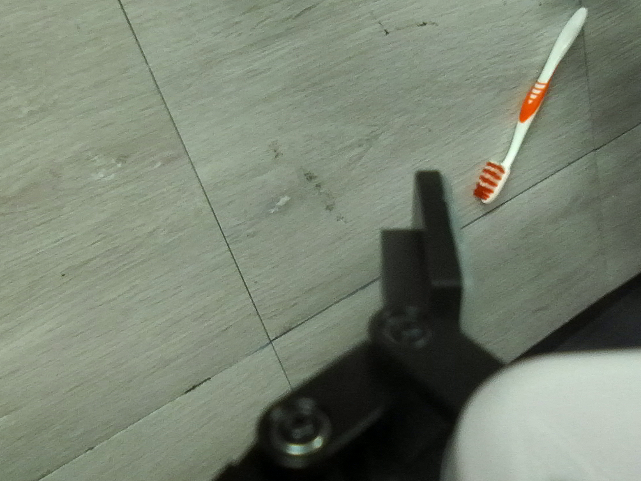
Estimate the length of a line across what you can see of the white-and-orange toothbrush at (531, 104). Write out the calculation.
Actual size ~ 15.9 cm
Edge pixels: (480, 200), (584, 8)
Apparent size = sqrt((584 - 480)**2 + (200 - 8)**2) = 218 px
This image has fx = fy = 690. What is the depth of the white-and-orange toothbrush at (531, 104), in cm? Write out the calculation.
Distance = focal length * actual size / apparent size = 690 * 15.9 / 218 = 50.3 cm
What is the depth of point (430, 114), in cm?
47.2
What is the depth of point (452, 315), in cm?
11.2
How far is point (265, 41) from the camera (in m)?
0.395
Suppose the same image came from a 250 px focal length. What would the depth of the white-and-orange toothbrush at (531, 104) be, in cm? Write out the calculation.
Distance = focal length * actual size / apparent size = 250 * 15.9 / 218 = 18.2 cm
